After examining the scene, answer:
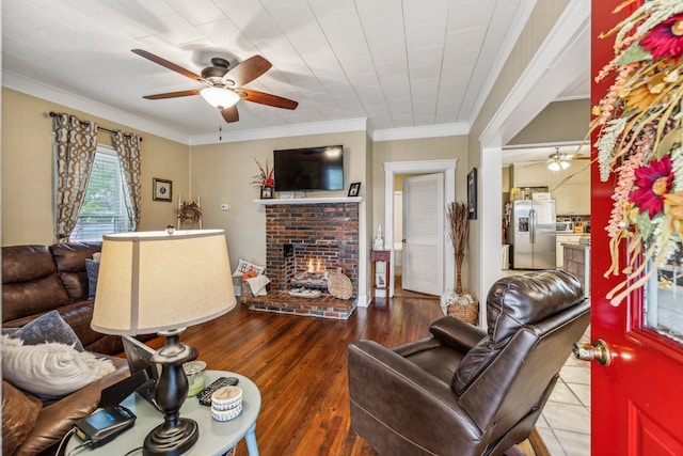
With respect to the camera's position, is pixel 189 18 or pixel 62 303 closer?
pixel 189 18

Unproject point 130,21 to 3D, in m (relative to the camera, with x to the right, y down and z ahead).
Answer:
(-1.52, -1.49, 2.15)

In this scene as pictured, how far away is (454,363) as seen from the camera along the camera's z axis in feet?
5.62

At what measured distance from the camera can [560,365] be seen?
135cm

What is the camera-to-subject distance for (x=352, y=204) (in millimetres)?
4137

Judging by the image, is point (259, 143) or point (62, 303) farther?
point (259, 143)

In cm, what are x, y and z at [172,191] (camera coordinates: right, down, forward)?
(-261, -56, 460)

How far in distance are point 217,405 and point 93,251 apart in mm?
2905

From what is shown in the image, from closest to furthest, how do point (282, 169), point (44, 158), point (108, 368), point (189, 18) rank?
point (108, 368) < point (189, 18) < point (44, 158) < point (282, 169)

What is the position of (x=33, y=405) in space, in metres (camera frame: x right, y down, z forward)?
(-1.16, 0.67, 1.12)

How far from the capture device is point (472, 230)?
3818 millimetres

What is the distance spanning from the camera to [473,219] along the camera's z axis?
12.1 ft

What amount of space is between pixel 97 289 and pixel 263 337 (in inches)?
91.6

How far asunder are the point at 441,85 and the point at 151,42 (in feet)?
8.69

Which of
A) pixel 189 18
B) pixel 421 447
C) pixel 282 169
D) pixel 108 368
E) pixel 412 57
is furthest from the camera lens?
pixel 282 169

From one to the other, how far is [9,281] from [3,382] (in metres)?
2.04

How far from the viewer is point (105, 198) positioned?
3709mm

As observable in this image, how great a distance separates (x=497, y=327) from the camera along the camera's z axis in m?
1.13

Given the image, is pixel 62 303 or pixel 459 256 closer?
pixel 62 303

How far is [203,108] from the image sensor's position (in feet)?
12.1

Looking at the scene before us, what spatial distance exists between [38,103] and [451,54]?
13.3ft

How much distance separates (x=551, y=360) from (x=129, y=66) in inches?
148

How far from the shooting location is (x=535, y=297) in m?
1.12
